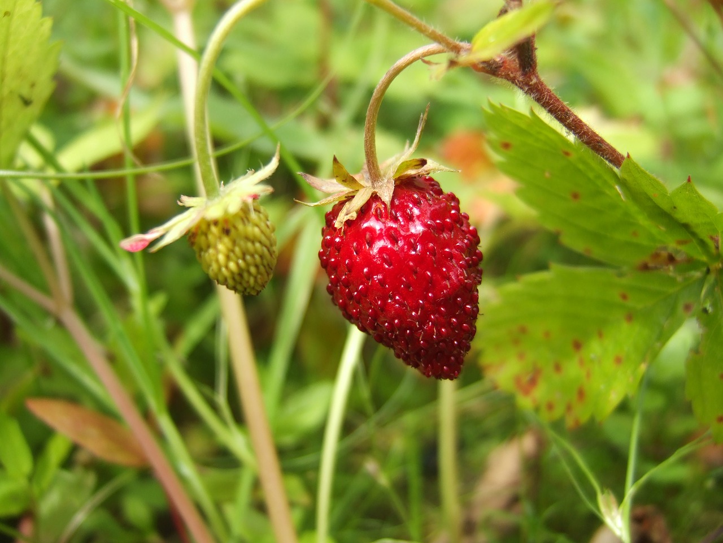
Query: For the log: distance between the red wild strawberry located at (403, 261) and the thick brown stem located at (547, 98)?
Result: Approximately 1.5 cm.
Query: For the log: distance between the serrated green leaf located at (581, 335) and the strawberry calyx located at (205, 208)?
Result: Approximately 3.4 cm.
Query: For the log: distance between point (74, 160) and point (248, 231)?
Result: Approximately 4.1 cm.
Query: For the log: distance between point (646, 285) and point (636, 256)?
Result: Approximately 0.3 cm.
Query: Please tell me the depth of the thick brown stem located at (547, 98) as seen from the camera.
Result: Depth: 6.6 cm.
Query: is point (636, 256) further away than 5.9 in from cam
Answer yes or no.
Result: No.
